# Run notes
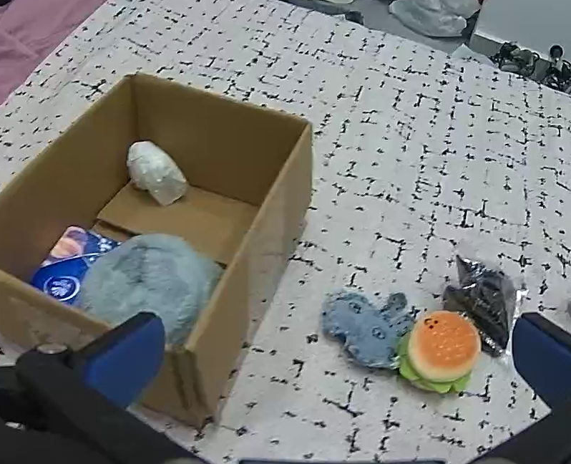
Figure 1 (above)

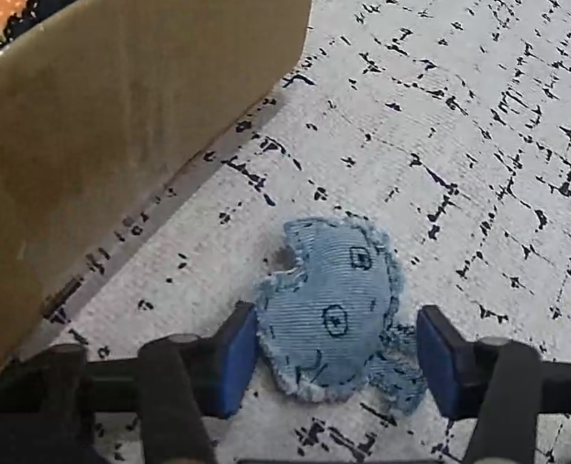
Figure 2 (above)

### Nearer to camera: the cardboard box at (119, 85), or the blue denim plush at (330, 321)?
The cardboard box.

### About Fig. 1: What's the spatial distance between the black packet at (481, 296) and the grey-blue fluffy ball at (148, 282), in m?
~0.219 m.

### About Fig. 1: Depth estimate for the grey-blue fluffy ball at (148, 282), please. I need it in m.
~0.295 m.

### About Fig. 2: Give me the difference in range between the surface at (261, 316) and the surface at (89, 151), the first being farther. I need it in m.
~0.041 m.

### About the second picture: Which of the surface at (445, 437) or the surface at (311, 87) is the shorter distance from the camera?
The surface at (445, 437).

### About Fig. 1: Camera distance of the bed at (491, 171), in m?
~0.486 m.

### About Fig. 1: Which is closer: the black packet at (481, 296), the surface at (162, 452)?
The surface at (162, 452).

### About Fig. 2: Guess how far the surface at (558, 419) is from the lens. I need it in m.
~0.173 m.

